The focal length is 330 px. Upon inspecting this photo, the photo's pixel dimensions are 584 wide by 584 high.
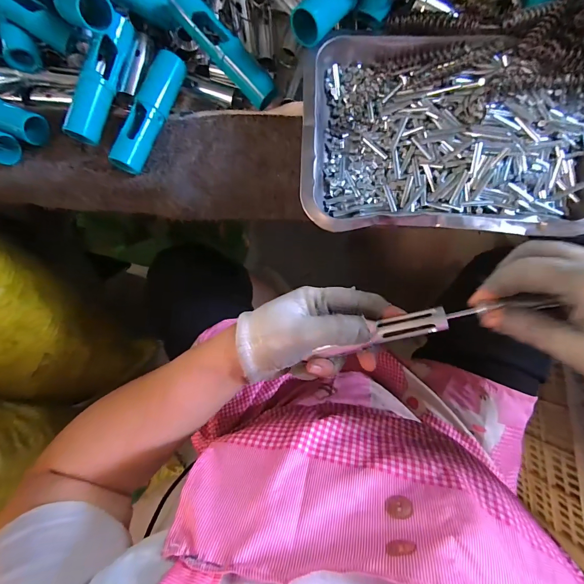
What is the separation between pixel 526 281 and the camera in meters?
0.21

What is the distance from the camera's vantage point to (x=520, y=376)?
17.72 inches

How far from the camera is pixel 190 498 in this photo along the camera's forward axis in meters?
0.21

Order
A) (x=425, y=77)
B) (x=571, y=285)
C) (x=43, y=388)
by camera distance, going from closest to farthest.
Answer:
1. (x=571, y=285)
2. (x=425, y=77)
3. (x=43, y=388)

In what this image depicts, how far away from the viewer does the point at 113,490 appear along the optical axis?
0.29 m

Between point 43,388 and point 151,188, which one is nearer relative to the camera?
point 151,188

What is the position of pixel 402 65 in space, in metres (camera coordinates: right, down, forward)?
(0.102, -0.208, 0.301)

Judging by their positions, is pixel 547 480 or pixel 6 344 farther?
pixel 547 480

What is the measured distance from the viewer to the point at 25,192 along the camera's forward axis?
393 millimetres

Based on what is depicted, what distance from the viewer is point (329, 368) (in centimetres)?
26.3

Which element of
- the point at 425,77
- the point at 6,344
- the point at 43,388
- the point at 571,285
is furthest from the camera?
the point at 43,388

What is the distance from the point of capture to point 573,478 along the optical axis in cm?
59.2

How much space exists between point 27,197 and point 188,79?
9.65 inches

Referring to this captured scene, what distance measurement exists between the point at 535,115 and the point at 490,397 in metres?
0.32

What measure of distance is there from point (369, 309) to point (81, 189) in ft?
1.10

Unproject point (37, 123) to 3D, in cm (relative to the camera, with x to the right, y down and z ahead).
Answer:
(-25.7, -17.1, 33.3)

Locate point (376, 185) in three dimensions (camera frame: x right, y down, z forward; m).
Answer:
(0.077, -0.098, 0.301)

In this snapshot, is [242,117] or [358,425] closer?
[358,425]

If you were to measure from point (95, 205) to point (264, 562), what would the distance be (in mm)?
386

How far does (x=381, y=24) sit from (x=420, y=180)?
15.2cm

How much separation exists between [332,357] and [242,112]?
0.853 feet

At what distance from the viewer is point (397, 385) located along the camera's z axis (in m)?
0.47

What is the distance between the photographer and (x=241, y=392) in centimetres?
45.7
